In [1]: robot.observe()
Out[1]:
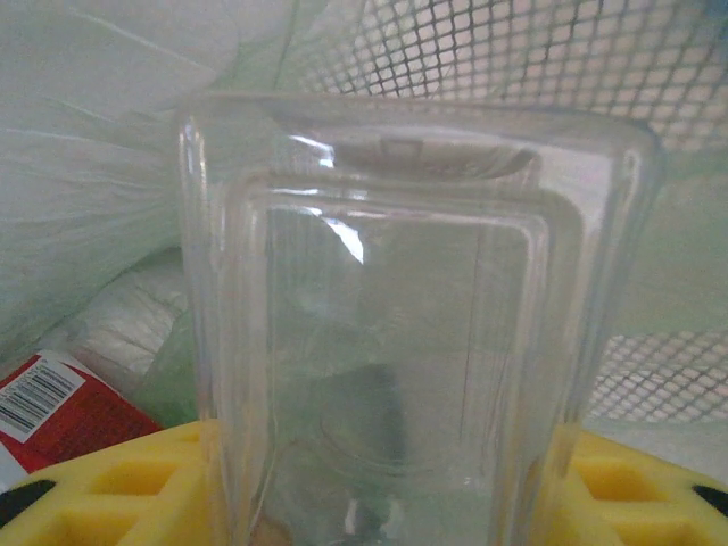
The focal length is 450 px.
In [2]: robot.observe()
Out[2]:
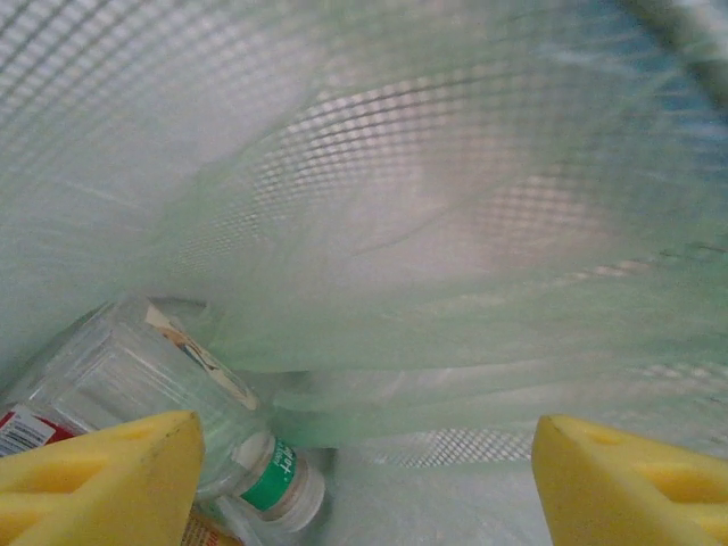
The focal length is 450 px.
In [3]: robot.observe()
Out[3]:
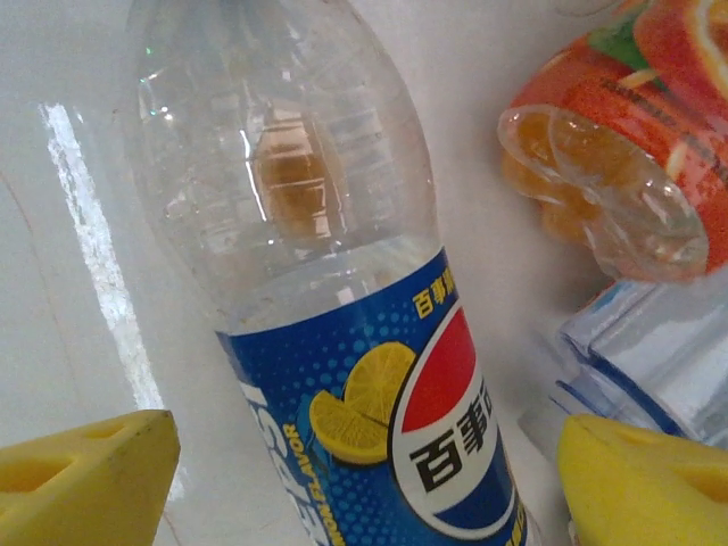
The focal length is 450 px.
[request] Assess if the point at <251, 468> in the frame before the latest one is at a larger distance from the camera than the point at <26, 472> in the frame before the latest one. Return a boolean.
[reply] true
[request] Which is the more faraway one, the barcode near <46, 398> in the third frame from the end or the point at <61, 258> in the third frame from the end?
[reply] The point at <61, 258> in the third frame from the end is the more distant one.
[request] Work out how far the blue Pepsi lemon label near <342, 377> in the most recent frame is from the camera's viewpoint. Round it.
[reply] 9 cm or so.
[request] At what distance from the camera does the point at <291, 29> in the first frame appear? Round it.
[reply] Depth: 28 cm.
